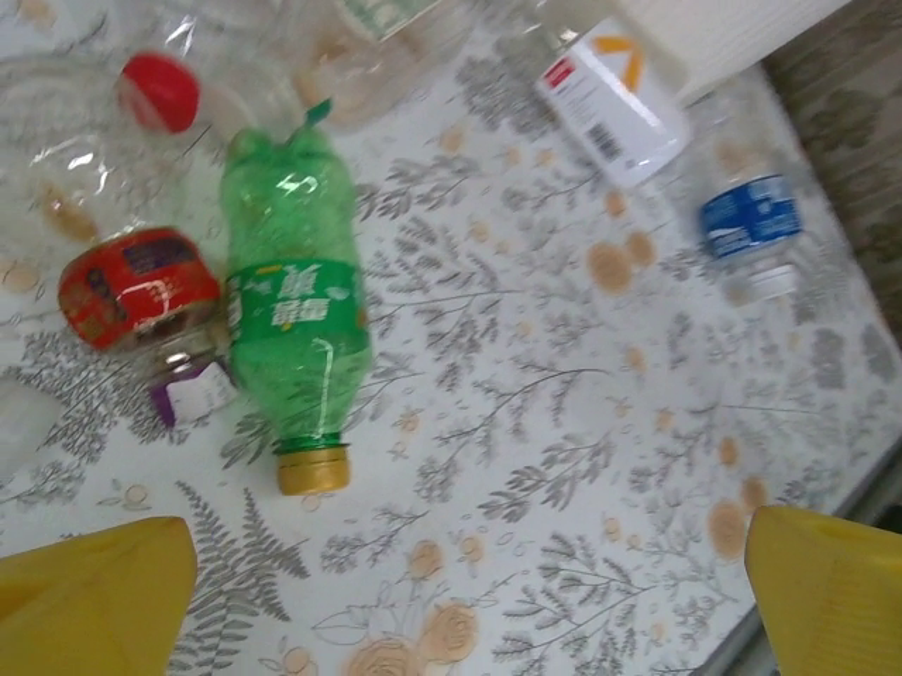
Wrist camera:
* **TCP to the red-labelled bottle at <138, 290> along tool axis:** 11.8 centimeters
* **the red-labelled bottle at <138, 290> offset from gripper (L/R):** left: 11.9 centimeters
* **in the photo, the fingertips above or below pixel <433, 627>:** above
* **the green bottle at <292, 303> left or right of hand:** left
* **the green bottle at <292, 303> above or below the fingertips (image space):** above
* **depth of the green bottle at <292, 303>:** 21.7 centimeters
